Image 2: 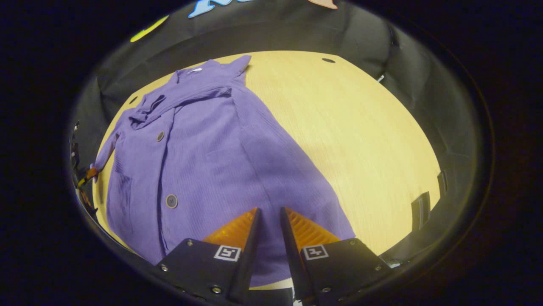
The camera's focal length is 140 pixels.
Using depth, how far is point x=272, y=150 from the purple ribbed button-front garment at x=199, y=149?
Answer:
Approx. 9.7 centimeters
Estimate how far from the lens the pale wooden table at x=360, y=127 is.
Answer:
Approx. 19.8 centimeters
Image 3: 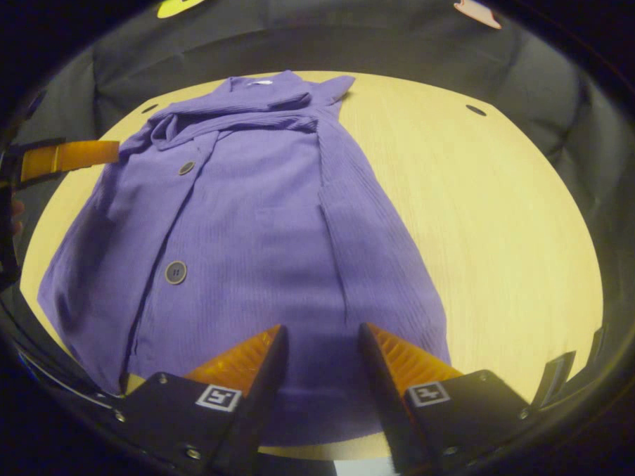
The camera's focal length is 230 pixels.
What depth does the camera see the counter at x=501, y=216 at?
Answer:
Approx. 18.5 centimeters
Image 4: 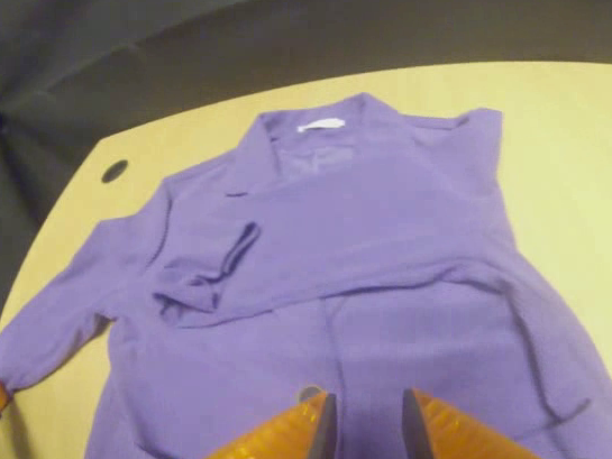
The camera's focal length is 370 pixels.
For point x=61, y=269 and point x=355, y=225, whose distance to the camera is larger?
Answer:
Point x=61, y=269
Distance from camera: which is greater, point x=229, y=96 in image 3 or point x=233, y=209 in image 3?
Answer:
Point x=229, y=96 in image 3
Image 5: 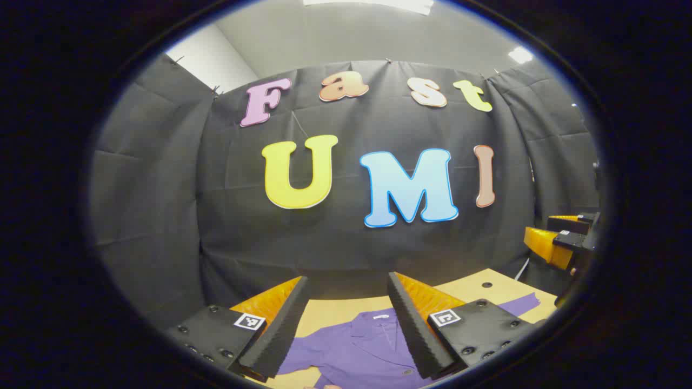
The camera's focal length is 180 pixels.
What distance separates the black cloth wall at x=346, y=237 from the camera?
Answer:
Approx. 62.5 centimeters
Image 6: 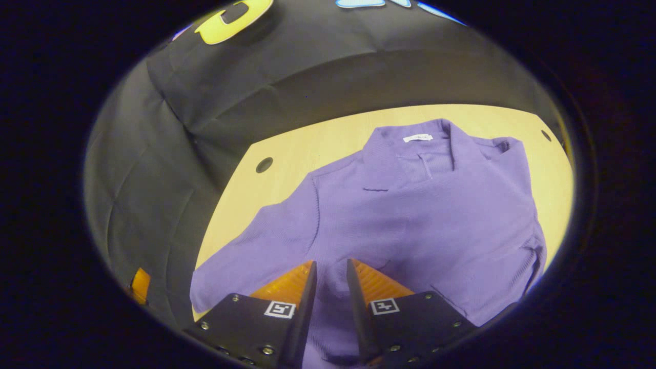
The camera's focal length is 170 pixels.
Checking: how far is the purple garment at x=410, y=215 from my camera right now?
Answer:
Approx. 17.0 centimeters
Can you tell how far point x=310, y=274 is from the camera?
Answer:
Approx. 11.6 centimeters
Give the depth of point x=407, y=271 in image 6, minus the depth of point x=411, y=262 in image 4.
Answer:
-10.1 centimeters
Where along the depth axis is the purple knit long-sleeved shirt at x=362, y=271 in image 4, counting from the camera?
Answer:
Approx. 24.4 centimeters
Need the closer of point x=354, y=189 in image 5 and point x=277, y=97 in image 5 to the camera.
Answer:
Point x=354, y=189 in image 5
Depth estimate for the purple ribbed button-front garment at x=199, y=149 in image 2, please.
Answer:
Approx. 16.2 centimeters
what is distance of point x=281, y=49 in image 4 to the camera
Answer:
Approx. 48.5 centimeters
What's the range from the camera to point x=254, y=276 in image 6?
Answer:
Approx. 19.3 centimeters
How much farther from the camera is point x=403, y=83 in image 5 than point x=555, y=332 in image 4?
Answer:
48.0 centimeters
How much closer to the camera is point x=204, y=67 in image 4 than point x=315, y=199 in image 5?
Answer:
13.0 centimeters
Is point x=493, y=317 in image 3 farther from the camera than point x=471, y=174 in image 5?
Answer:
No
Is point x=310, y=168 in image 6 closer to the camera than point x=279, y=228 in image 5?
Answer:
Yes
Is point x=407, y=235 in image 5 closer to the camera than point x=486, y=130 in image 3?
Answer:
No
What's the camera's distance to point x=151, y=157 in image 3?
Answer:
Approx. 22.2 centimeters
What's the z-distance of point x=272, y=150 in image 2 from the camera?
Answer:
Approx. 16.2 centimeters
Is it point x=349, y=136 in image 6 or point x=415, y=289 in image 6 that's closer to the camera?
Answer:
Point x=415, y=289 in image 6
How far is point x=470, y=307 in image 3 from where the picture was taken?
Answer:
Approx. 13.9 centimeters
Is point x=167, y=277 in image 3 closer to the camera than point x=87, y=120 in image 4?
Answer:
Yes
